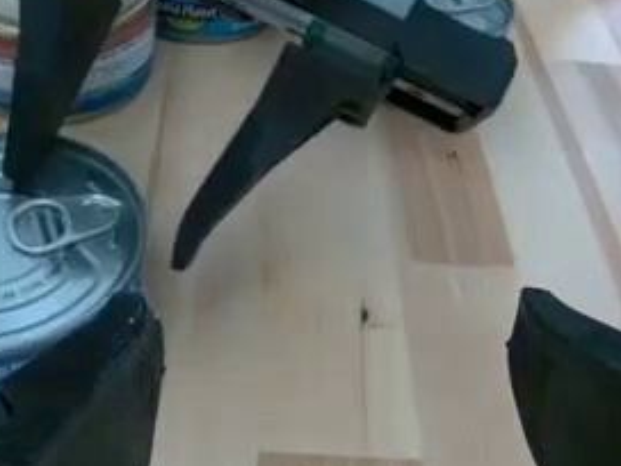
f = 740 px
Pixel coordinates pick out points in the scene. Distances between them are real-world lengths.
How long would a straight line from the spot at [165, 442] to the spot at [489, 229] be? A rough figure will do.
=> 142 mm.
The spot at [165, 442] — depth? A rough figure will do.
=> 203 mm.
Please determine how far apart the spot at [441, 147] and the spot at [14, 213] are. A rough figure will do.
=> 173 mm.
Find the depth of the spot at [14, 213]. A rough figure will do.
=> 211 mm.
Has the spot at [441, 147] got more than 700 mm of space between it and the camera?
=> Nope.
